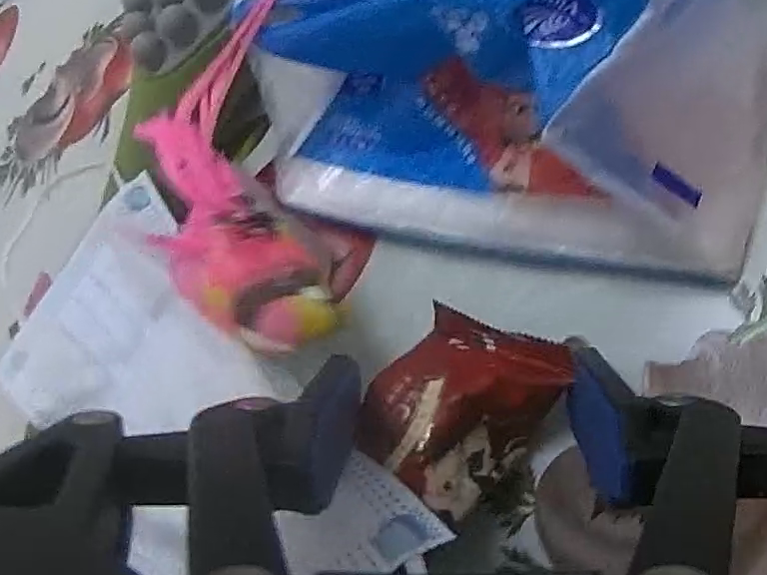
Q1. From the viewpoint of the camera, is the pink toy to the right or left of the blue-and-white tissue pack?
A1. left

Q2. Judging by the image, which way, down or up, should the red wrapper go to reach the blue-and-white tissue pack?
A2. up

Q3. For reaching the red wrapper, does the pink toy go up or down in the picture?
A3. down

Q4. Someone wants to drag the red wrapper to the pink toy. Do they drag it right or left in the picture?
A4. left

Q5. Is the red wrapper too wide for a 90 mm grip?
A5. no

